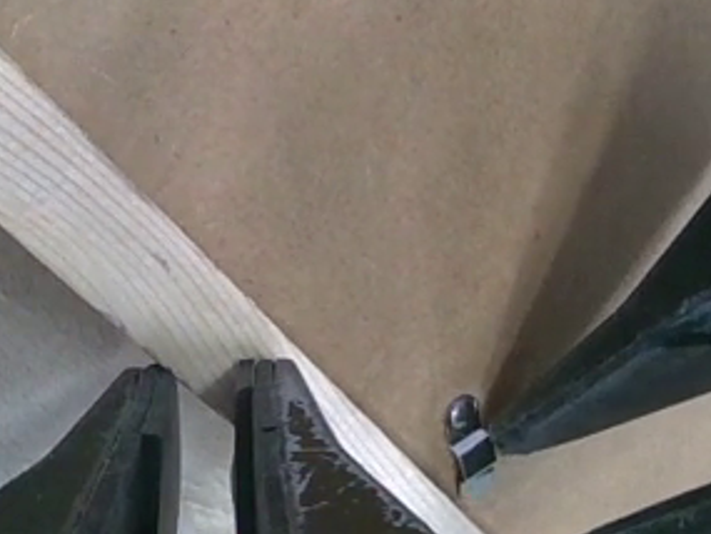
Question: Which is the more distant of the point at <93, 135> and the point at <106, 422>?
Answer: The point at <93, 135>.

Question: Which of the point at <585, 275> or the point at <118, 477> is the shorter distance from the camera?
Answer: The point at <118, 477>.

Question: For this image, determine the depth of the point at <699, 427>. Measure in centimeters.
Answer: Approximately 24.2 cm.

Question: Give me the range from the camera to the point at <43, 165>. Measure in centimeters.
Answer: Approximately 13.0 cm.

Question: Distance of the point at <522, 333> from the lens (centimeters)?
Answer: Approximately 19.7 cm.

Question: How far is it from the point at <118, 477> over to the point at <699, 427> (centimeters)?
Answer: Approximately 17.4 cm.

